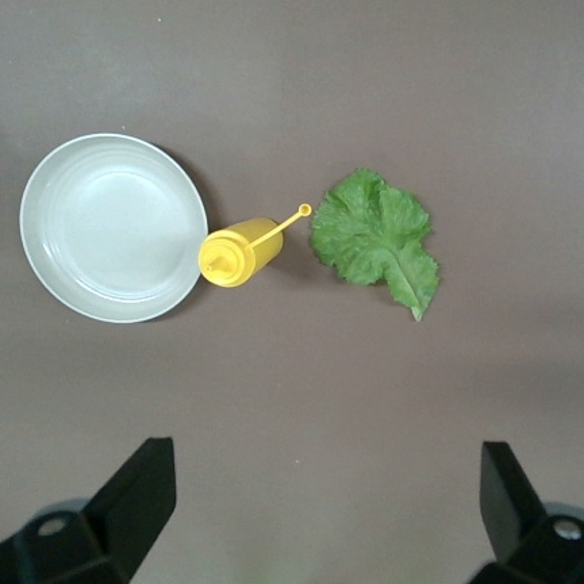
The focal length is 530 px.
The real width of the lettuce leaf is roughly 14.0 centimeters.
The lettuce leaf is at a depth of 54.8 centimeters.
